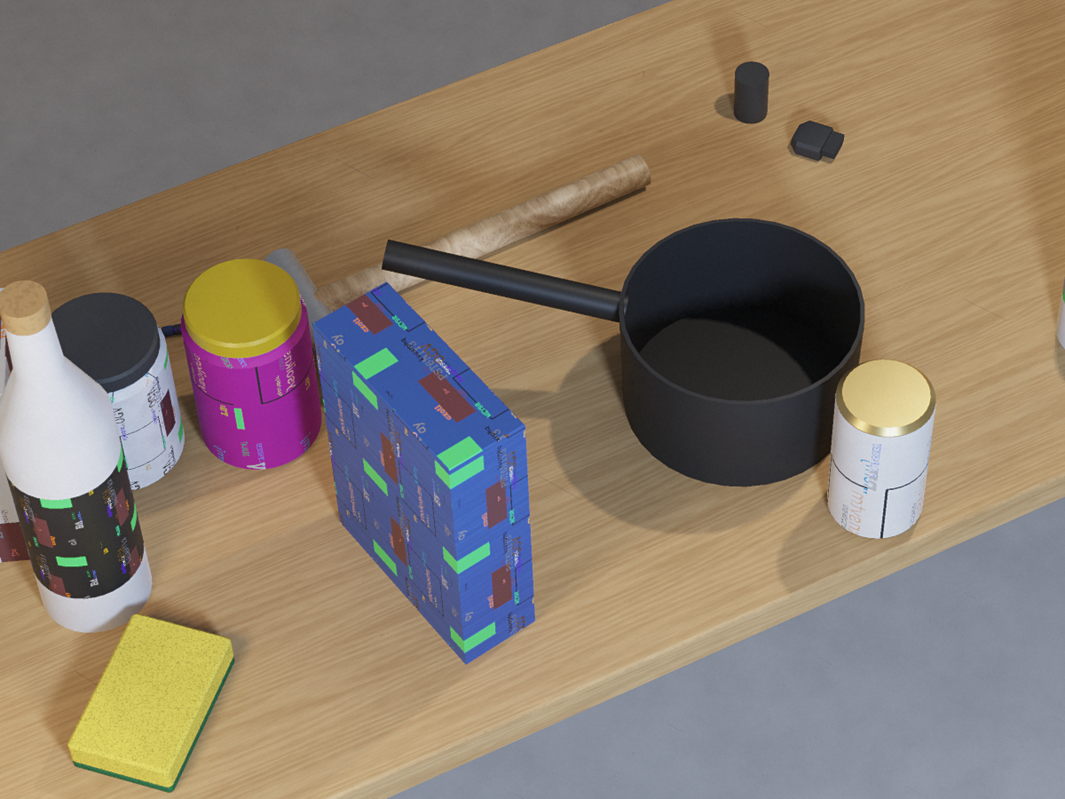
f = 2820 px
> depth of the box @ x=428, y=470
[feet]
5.8ft
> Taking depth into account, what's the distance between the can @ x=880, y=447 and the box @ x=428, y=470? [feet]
1.0ft
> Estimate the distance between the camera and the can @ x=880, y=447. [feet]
6.1ft
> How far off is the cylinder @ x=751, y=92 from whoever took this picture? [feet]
7.1ft
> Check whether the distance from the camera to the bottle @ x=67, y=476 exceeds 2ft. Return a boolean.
True
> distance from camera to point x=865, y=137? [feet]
7.2ft
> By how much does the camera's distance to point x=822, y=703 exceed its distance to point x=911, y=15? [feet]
1.5ft
